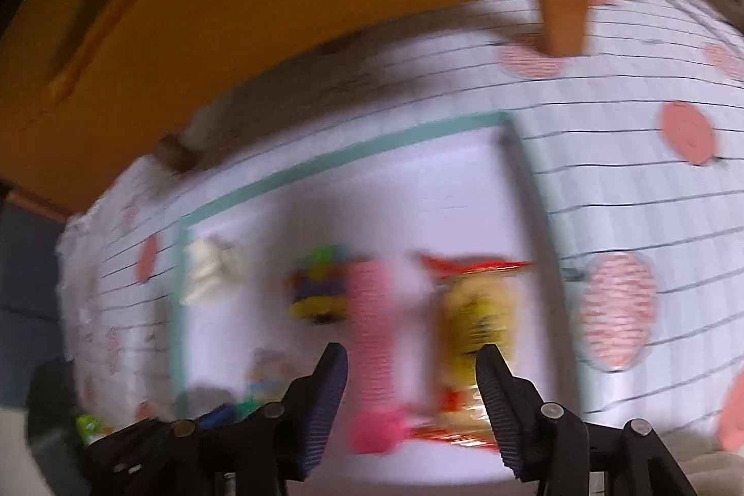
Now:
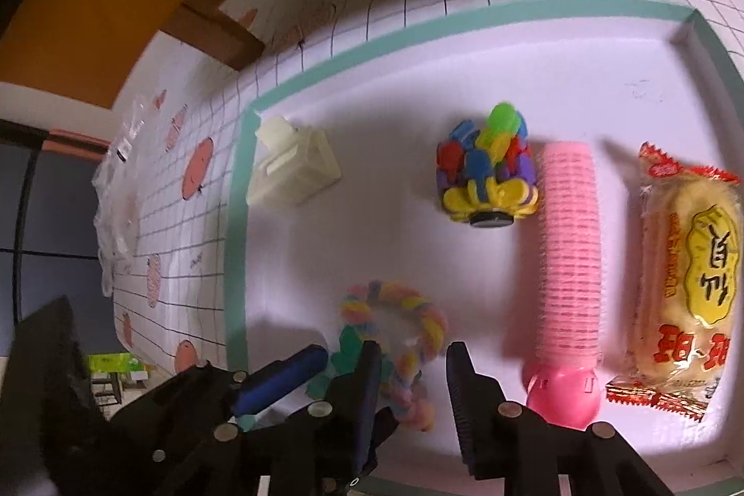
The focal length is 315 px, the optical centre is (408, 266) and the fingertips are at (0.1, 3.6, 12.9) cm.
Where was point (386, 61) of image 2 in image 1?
[274, 195]
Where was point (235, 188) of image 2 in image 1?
[175, 284]
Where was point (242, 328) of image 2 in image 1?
[184, 391]
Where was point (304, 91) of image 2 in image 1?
[224, 212]
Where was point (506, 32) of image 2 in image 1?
[351, 167]
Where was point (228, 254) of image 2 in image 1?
[173, 334]
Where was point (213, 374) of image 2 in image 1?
[162, 423]
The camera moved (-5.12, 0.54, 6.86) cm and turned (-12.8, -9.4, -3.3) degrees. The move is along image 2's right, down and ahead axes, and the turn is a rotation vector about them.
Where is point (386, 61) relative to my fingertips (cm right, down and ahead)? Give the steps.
Match in image 1: (274, 195)
Lens distortion: too large to triangulate
Depth ≈ 15.1 cm
Right of the camera ≈ -1.3 cm
Down from the camera ≈ -11.6 cm
Offset = (right, down, depth) - fingertips = (-1.3, -11.6, 15.1) - (0.1, 3.6, 12.9) = (-1.4, -15.2, 2.2) cm
Between the fingers? no
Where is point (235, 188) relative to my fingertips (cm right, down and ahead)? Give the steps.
Match in image 1: (175, 284)
Lens distortion: too large to triangulate
Depth ≈ 18.0 cm
Right of the camera ≈ -11.4 cm
Down from the camera ≈ -5.1 cm
Offset = (right, down, depth) - fingertips = (-11.4, -5.1, 18.0) - (0.1, 3.6, 12.9) = (-11.5, -8.7, 5.1) cm
Between the fingers? no
